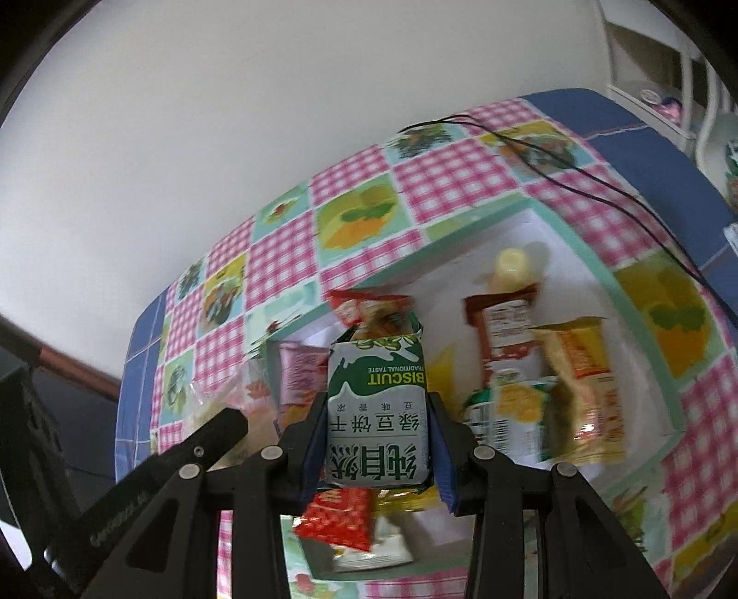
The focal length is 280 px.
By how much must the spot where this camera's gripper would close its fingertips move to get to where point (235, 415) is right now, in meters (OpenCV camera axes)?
(-0.076, 0.013, 0.006)

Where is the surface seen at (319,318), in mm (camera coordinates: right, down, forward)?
(-52, -6, 266)

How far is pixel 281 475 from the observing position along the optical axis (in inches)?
2.81

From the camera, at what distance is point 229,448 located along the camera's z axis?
0.404 feet

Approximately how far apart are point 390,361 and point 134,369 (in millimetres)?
725

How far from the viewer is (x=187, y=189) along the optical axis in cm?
38.3

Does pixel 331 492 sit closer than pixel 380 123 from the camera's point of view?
Yes

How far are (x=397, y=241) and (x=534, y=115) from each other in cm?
30.0

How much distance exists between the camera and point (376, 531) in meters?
0.16

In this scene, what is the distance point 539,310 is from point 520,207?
96 mm

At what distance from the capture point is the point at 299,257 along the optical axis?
342 millimetres

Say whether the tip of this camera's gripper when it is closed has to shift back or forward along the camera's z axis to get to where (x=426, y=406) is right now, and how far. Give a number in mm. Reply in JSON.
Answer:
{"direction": "back", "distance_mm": 24}

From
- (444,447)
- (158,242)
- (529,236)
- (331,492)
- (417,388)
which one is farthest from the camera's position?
(158,242)

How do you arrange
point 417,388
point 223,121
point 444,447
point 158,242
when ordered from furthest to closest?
point 158,242 → point 223,121 → point 417,388 → point 444,447

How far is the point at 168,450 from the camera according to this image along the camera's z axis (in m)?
0.09

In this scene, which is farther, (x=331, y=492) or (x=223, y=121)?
(x=223, y=121)

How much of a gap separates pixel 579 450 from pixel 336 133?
477 mm

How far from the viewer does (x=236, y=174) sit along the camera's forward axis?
387mm

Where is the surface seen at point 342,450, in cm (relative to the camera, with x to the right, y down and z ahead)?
(-1.2, 4.7, 9.8)

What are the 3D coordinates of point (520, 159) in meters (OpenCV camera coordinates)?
(0.171, -0.193, 0.257)

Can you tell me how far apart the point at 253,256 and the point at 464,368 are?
341 millimetres

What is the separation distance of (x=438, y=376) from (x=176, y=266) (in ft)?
2.01

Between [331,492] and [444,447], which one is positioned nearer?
[444,447]

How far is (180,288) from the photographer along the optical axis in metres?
0.49

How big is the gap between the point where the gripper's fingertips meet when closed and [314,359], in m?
0.11

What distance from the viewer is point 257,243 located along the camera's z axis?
1.325 ft

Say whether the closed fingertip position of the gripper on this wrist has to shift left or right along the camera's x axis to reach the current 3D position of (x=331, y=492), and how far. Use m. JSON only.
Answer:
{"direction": "left", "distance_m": 0.030}
